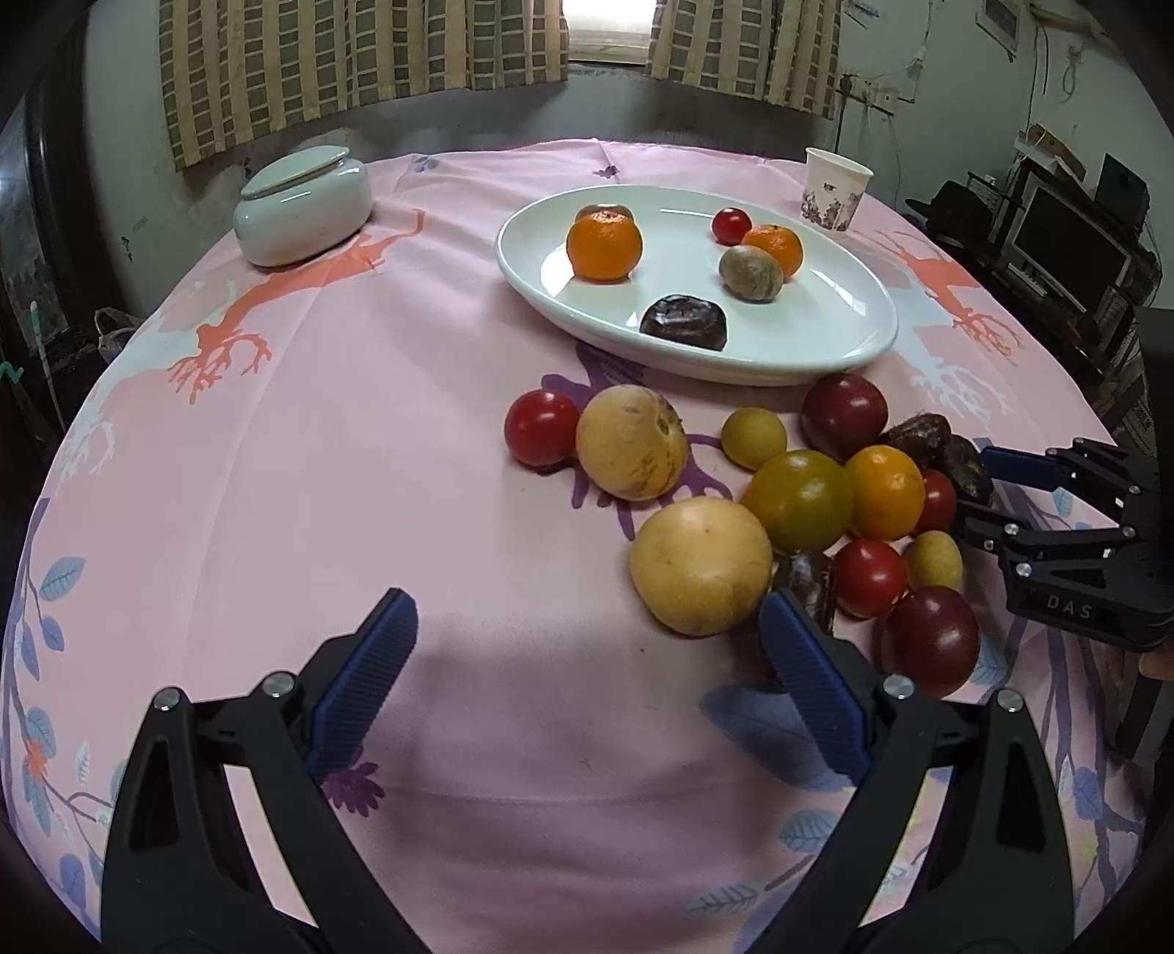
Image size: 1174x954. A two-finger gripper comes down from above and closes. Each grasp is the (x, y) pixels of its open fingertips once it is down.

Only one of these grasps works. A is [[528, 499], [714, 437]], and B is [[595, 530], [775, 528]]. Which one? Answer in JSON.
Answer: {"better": "A", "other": "misses"}

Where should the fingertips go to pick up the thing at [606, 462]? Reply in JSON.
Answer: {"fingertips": [[548, 448], [710, 482]]}

